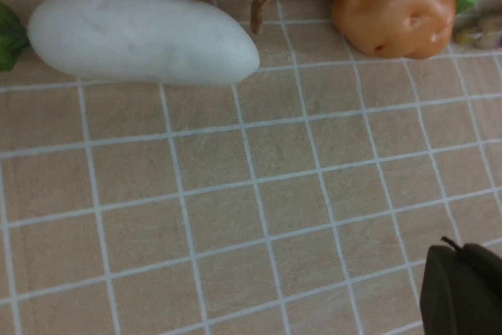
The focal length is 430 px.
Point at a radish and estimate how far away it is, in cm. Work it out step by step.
Position in the image: (141, 39)
Edge pixels: (27, 31), (253, 42)
Size in the image = √((253 - 27)² + (42 - 31)²) = 226 px
Actual size ≈ 12.2 cm
Depth = focal length · actual size / size in the image = 430 · 12.2 / 226 = 23.2 cm
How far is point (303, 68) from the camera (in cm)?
32.3
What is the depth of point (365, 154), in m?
0.318
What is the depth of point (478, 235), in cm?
32.8
